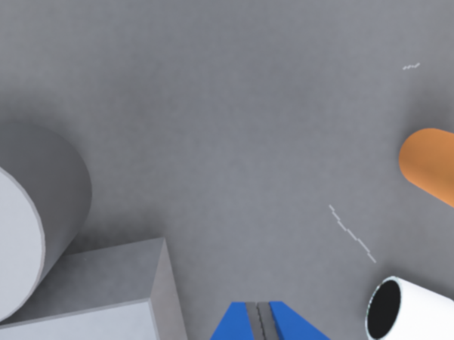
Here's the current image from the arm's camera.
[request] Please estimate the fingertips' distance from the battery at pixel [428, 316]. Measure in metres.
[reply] Approximately 0.117 m
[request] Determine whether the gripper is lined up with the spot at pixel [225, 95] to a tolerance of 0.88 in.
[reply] No
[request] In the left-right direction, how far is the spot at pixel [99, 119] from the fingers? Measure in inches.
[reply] Left 1.9 in
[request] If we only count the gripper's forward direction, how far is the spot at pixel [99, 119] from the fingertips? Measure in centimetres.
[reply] Approximately 10.7 cm
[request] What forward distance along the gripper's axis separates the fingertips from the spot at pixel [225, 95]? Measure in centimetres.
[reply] Approximately 10.7 cm
